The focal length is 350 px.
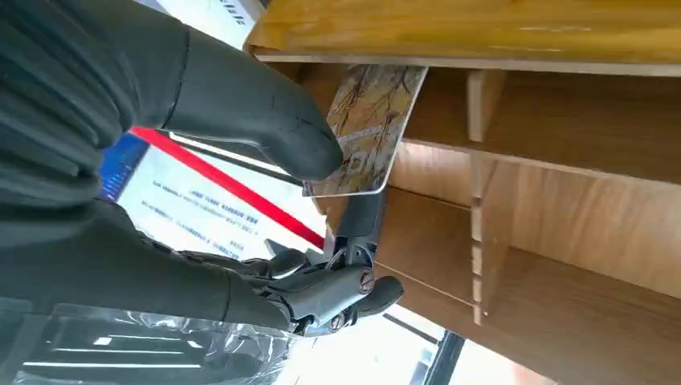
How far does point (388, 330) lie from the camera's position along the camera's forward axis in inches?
134.22

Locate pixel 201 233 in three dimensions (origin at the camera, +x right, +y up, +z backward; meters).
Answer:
(-1.479, -0.404, -3.685)

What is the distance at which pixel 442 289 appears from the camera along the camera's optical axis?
223 millimetres

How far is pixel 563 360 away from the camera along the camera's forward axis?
19.8 cm

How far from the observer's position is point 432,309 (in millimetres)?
242

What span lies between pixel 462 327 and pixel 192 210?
399.5 centimetres

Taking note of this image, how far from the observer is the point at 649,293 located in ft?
0.635

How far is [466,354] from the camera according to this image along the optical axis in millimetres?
3007

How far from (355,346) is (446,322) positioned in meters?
3.530

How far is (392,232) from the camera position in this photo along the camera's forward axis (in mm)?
255

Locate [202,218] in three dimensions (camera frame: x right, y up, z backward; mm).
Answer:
(-1494, -254, -3745)

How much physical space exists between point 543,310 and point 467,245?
0.058 m

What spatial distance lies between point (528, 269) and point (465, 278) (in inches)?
1.73

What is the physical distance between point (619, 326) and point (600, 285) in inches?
0.91

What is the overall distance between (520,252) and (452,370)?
324.5 centimetres

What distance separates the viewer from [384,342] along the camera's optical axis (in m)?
3.381

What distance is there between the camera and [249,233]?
3492 millimetres

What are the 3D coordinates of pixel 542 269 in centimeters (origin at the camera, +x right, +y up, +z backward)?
(12.9, -4.8, -22.1)
